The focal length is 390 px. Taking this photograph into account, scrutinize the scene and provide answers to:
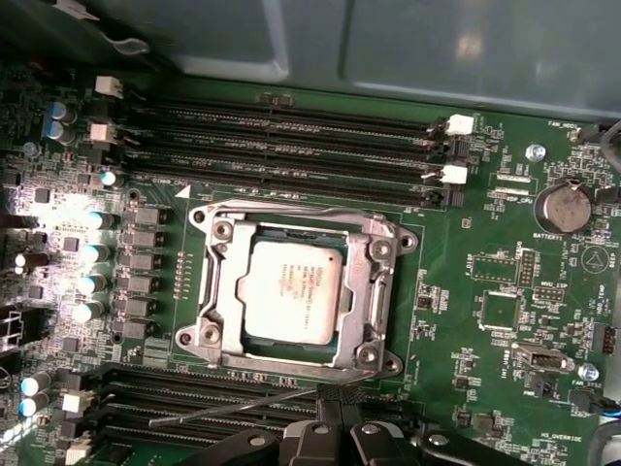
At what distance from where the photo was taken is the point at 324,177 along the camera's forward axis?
0.171 meters

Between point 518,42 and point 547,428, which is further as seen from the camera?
point 547,428

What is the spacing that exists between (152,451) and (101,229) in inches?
4.04

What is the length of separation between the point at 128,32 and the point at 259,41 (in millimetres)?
52

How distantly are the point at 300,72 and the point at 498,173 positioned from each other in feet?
0.321

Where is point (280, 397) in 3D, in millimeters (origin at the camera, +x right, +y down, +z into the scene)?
(-13, 70, 168)

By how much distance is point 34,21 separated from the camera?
0.470ft

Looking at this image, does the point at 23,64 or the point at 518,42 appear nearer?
the point at 518,42

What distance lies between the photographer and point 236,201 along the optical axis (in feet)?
0.567

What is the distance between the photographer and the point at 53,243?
177 millimetres

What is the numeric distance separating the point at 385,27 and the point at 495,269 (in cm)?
11.2

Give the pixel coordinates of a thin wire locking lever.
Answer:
(233,407)

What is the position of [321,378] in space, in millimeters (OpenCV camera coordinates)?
(5, 61, 168)

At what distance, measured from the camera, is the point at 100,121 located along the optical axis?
0.162 m

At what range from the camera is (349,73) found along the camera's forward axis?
15.6 centimetres

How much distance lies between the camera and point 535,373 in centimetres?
16.8

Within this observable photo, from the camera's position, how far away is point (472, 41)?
12.2cm

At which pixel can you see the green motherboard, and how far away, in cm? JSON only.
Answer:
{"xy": [485, 243], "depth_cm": 17.1}

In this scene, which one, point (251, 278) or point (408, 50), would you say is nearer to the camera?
point (408, 50)

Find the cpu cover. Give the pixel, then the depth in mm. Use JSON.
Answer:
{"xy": [367, 290], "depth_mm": 166}
